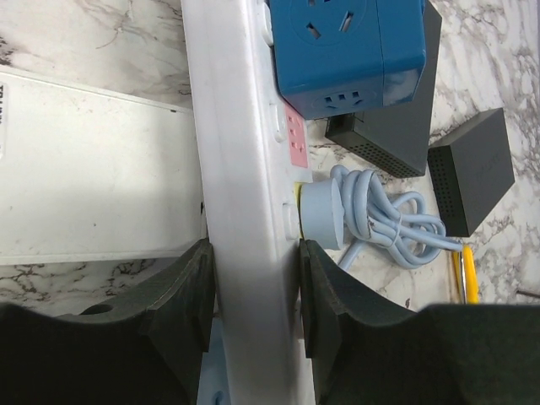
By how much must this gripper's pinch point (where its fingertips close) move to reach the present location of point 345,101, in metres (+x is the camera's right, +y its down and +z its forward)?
(0.041, -0.068, 0.004)

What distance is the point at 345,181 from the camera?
0.199m

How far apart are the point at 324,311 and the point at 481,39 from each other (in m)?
0.495

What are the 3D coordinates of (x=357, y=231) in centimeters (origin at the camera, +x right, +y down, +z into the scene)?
(5.3, 1.6, 20.7)

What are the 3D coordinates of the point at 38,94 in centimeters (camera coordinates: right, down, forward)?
(-8.6, -4.1, 12.0)

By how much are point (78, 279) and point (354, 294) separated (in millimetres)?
124

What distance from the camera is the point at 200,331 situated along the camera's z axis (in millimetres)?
120

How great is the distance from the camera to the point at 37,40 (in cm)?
13.8

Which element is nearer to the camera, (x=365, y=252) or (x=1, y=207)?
(x=1, y=207)

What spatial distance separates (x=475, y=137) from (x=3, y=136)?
0.393 meters

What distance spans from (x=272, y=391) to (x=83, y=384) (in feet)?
0.306

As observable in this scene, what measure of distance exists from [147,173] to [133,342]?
92mm

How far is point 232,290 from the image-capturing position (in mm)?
131

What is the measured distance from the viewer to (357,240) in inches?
10.16

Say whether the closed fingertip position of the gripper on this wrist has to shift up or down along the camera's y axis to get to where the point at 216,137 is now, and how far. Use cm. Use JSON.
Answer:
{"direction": "up", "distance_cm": 4.6}

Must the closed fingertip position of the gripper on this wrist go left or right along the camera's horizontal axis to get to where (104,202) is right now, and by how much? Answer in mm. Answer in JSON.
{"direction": "left", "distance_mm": 61}

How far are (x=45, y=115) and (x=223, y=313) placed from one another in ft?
0.330

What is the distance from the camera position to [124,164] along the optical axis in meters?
0.137

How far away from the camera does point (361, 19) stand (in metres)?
0.128

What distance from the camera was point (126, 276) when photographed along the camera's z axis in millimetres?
157

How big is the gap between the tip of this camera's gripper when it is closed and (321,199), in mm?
37

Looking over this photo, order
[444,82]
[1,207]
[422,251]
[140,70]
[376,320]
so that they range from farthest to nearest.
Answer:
[444,82], [422,251], [140,70], [1,207], [376,320]

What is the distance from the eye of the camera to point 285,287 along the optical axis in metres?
0.128

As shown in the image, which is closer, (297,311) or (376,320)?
(376,320)

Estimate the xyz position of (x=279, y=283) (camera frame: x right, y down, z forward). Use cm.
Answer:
(0.3, 2.9, 12.6)

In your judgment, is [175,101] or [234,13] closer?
[234,13]

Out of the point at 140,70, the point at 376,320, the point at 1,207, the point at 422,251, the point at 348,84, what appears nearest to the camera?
the point at 376,320
